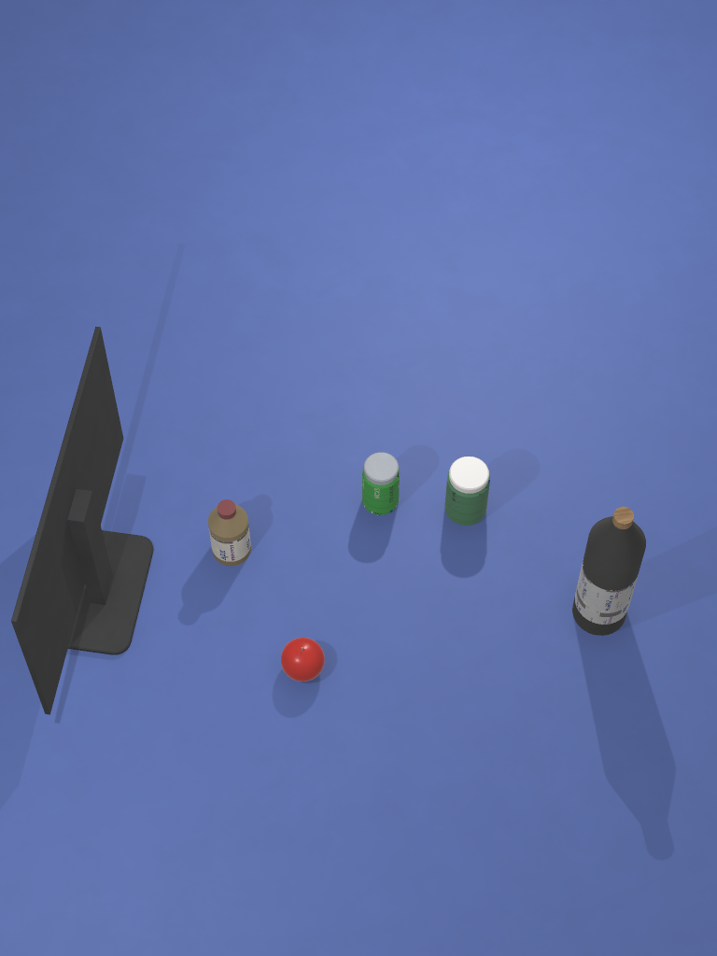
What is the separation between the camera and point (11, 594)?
2900 mm

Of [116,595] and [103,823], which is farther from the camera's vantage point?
[116,595]

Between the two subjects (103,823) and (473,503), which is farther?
(473,503)

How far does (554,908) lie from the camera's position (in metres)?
2.625

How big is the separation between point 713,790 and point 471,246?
1121 mm

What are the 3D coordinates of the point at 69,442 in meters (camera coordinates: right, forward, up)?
(-0.427, 2.606, 0.053)

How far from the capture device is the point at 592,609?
9.176ft

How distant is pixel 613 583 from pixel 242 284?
954mm

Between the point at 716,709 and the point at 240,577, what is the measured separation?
0.798 metres

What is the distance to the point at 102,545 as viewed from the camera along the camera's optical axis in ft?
9.173

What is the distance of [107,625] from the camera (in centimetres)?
286.0

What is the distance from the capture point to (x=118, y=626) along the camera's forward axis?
2.858 metres

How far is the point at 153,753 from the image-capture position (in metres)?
2.754

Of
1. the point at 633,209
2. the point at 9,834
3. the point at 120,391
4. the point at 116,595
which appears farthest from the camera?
the point at 633,209

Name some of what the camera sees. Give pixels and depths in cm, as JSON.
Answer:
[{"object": "bottle", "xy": [230, 533], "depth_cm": 284.5}]

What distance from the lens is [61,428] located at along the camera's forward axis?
3.070 metres

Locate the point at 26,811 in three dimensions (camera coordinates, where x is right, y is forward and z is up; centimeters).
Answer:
(-50.8, 270.4, -51.1)

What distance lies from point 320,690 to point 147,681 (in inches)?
10.88
